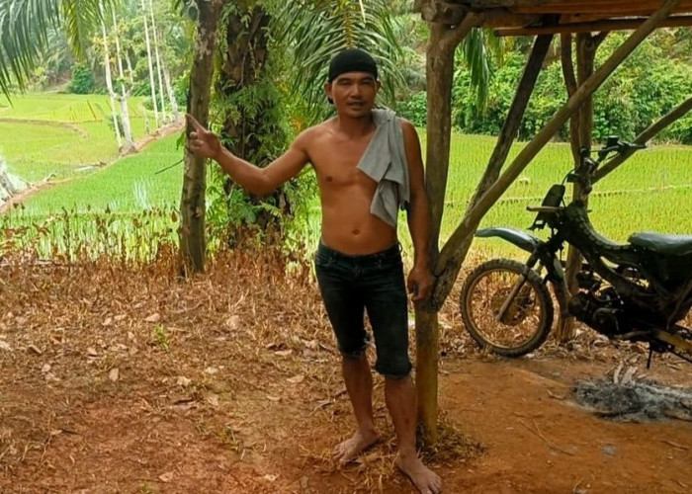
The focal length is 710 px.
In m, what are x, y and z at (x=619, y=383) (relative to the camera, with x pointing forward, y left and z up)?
(3.90, -1.51, -0.76)

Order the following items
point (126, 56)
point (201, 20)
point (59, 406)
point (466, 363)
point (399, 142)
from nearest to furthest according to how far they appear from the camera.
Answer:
point (399, 142) → point (59, 406) → point (466, 363) → point (201, 20) → point (126, 56)

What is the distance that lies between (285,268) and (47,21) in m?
2.78

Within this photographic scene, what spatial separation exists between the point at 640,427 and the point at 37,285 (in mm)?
4237

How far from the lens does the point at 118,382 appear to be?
3736 mm

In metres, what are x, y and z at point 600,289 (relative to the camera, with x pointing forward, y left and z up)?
(3.87, -1.39, -0.24)

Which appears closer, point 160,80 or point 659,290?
point 659,290

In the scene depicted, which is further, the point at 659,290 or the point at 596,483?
the point at 659,290

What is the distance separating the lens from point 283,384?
3854mm

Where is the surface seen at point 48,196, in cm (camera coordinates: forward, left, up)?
(1112, 467, 80)

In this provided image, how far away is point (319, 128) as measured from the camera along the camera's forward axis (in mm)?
2766

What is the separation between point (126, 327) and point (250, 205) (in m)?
1.88

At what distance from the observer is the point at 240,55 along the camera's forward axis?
19.7 ft

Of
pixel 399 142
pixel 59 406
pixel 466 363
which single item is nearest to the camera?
pixel 399 142

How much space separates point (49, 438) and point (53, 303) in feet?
6.64

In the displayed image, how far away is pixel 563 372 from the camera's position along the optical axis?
4.12 meters

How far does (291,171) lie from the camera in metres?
2.82

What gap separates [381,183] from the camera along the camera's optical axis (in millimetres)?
2623

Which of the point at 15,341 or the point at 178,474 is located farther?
the point at 15,341

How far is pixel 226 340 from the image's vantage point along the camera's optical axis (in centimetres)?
438

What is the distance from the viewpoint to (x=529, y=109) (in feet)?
34.1

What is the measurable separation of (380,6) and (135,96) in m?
14.0

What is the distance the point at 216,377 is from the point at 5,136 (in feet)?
55.4
